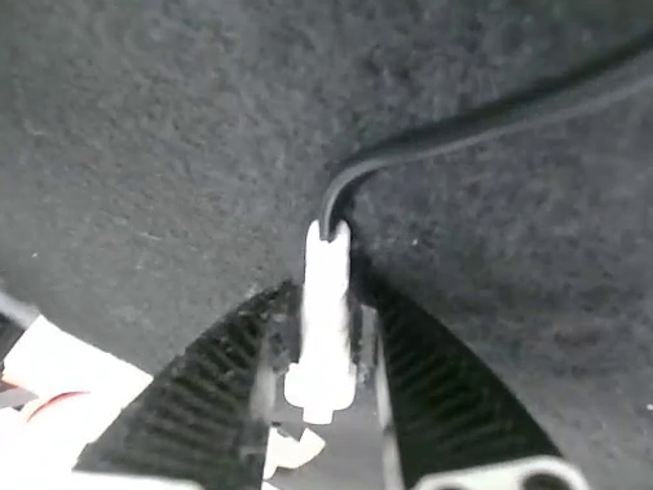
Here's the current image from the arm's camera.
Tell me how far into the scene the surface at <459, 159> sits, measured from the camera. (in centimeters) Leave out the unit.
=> 7.9
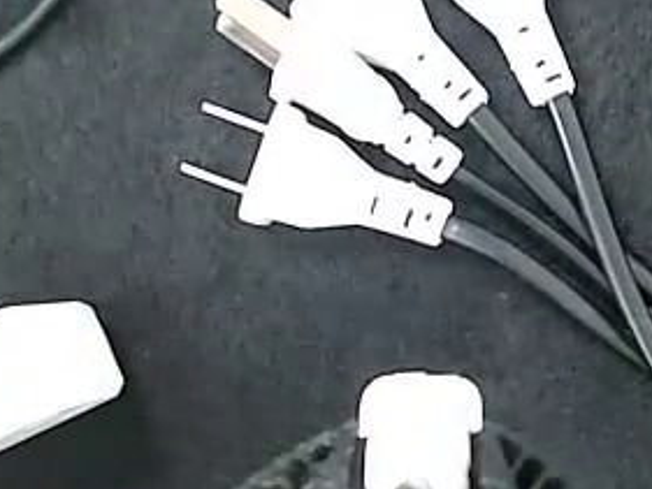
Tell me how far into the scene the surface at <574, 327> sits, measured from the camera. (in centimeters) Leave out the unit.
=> 19.8
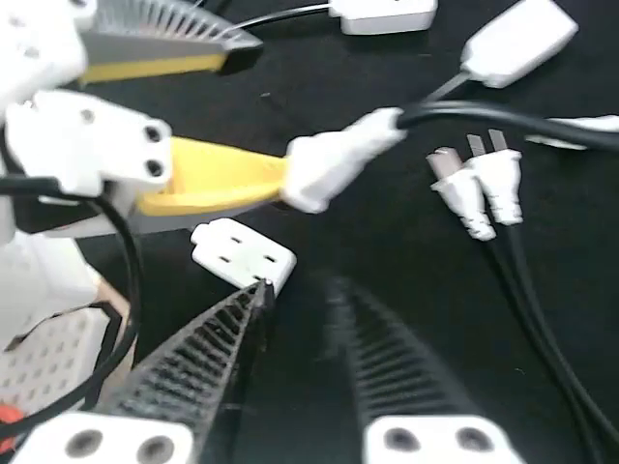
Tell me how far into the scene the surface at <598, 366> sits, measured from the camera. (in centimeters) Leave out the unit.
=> 22.3
